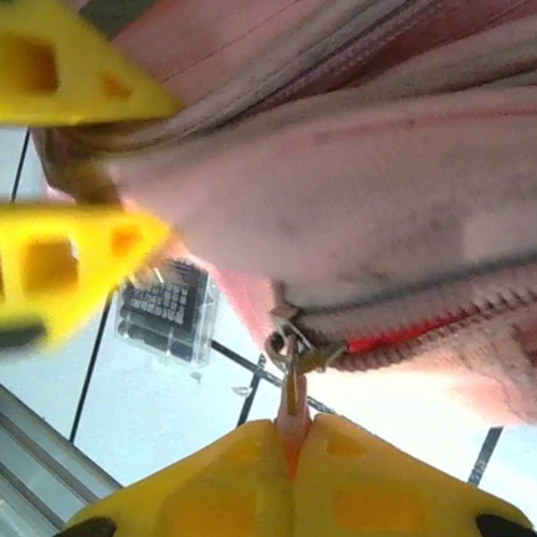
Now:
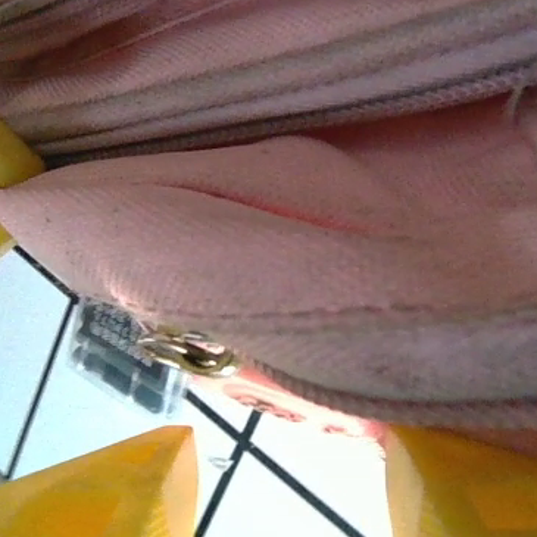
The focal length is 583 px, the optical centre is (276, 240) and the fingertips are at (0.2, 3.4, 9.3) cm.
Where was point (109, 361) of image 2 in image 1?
[149, 327]
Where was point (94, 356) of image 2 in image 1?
[136, 326]
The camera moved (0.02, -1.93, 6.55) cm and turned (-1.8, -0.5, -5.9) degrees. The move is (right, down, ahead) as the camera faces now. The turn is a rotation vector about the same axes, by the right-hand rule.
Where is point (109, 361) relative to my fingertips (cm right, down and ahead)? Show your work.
Same point in image 1: (149, 327)
Lens distortion: small
Without the rotation = (149, 327) rotated by (1.8, 0.5, 5.9) degrees = (148, 295)
Disparity in y = 295 - 361 = -66 px
Pixels from centre = 295 - 240 = 55 px
Depth = (focal length * move down - pixels from centre * move ahead) / disparity = (583 * (-1.93) - 55 * 6.55) / (-66) = (-1125.19 - 360.25) / (-66) = -1485.44 / (-66) = 22.5 cm
Right of the camera = (x - centre x) * depth / focal length = (109 - 276) * 22.5 / 583 = -6.4 cm
Down from the camera = (y - centre y) * depth / focal length = (361 - 240) * 22.5 / 583 = 4.7 cm
Offset = (right, down, depth) - fingertips = (-6.4, 4.7, 22.5) - (0.2, 3.4, 9.3) = (-6.6, 1.3, 13.2) cm
Between the fingers? no
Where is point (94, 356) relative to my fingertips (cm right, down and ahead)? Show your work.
Same point in image 1: (136, 326)
Lens distortion: small
Without the rotation = (136, 326) rotated by (1.8, 0.5, 5.9) degrees = (135, 293)
Disparity in y = 293 - 356 = -63 px
Pixels from centre = 293 - 240 = 53 px
Depth = (focal length * move down - pixels from centre * move ahead) / disparity = (583 * (-1.93) - 53 * 6.55) / (-63) = (-1125.19 - 347.15) / (-63) = -1472.34 / (-63) = 23.4 cm
Right of the camera = (x - centre x) * depth / focal length = (94 - 276) * 23.4 / 583 = -7.3 cm
Down from the camera = (y - centre y) * depth / focal length = (356 - 240) * 23.4 / 583 = 4.7 cm
Offset = (right, down, depth) - fingertips = (-7.3, 4.7, 23.4) - (0.2, 3.4, 9.3) = (-7.5, 1.3, 14.1) cm
Between the fingers? no
